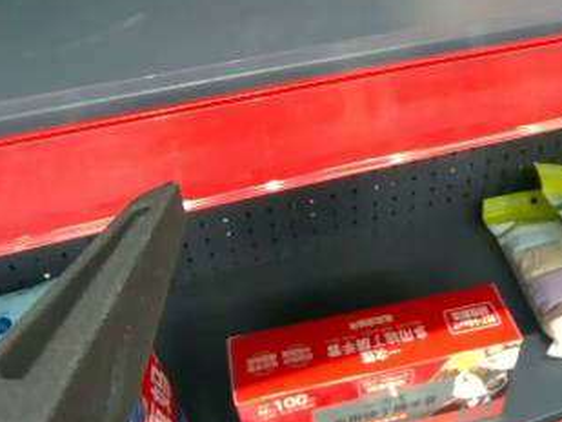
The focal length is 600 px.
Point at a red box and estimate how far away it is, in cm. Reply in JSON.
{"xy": [371, 371], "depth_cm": 47.4}
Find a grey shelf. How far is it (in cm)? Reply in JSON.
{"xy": [333, 90], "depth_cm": 22.8}
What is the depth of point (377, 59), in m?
0.23
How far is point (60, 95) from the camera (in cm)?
20.8
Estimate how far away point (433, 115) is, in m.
0.24
